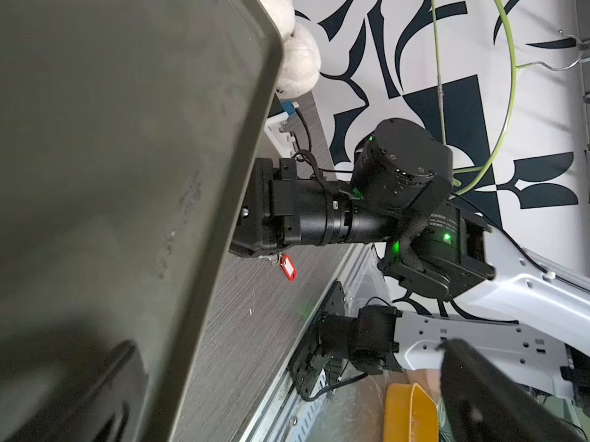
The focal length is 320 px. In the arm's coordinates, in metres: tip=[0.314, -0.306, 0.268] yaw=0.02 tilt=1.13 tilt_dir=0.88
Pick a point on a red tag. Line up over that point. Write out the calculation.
Red tag: pixel (288, 266)
Going straight down, the gripper lands at: (202, 344)
Offset right in the picture ≈ 0.349 m
Offset up in the picture ≈ 0.043 m
Picture right, in the arm's axes = (cos(yaw), sin(yaw)) = (cos(0.02), sin(0.02)) = (1.000, 0.020)
Picture up, in the arm's axes = (-sin(yaw), cos(yaw)) = (-0.020, 1.000)
Move = offset right · picture right + offset up · picture up = 0.349 · (1.000, 0.020) + 0.043 · (-0.020, 1.000) = (0.348, 0.050) m
Goal = tip + move = (0.314, -0.306) + (0.348, 0.050) = (0.662, -0.256) m
Length of the move = √(0.348² + 0.050²) = 0.352 m
Lined up before the move (within 0.02 m)? 0.352 ≥ 0.02, so no
